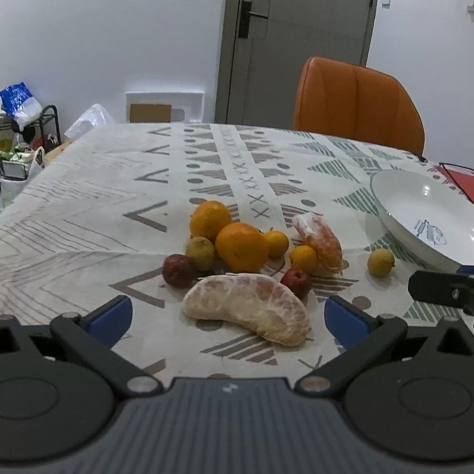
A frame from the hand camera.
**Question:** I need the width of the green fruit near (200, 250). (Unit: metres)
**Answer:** It's about 0.021m across.

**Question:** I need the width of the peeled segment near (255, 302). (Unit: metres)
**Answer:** It's about 0.039m across.

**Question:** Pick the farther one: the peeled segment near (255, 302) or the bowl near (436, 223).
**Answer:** The bowl is farther.

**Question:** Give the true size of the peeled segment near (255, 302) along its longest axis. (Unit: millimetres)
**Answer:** That's around 83mm.

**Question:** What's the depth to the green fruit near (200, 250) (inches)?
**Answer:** Estimated at 8.8in.

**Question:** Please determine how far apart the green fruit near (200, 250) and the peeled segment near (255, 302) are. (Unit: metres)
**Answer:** The distance is about 0.059m.

